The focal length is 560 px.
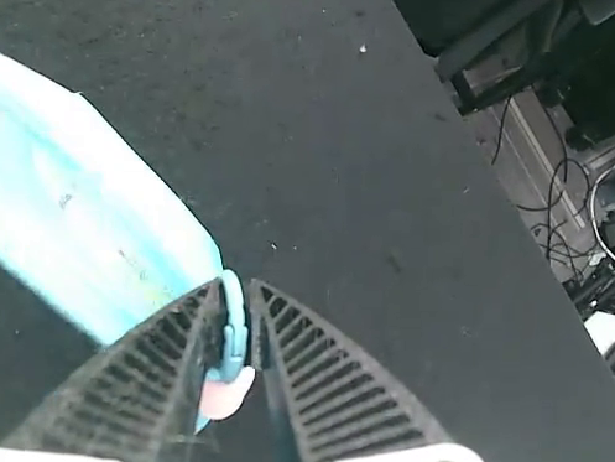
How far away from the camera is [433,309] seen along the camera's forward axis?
0.408 m

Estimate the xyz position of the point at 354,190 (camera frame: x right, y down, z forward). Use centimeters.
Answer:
(3.4, -2.9, 40.4)

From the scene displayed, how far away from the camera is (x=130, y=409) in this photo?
9.0 cm

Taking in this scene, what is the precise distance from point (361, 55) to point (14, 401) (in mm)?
332

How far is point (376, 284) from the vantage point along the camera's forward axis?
39.4cm

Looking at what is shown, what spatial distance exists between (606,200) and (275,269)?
1.453 meters

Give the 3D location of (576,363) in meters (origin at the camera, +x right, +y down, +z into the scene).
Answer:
(0.205, 0.101, 0.450)

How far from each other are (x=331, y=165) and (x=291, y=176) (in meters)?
0.033

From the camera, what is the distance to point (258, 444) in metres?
0.333

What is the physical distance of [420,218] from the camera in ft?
1.385

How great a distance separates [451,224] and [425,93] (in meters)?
0.108

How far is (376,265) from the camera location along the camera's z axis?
397 mm

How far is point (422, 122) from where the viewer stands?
1.459 feet

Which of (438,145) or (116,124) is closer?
(116,124)

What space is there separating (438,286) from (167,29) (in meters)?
0.262

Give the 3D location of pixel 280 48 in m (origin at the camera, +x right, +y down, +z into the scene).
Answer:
(-0.020, -0.133, 0.406)

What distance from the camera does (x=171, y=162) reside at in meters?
0.349

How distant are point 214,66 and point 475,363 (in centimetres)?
27.8

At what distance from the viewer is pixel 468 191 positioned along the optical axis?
0.447 m

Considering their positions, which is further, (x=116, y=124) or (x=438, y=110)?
(x=438, y=110)
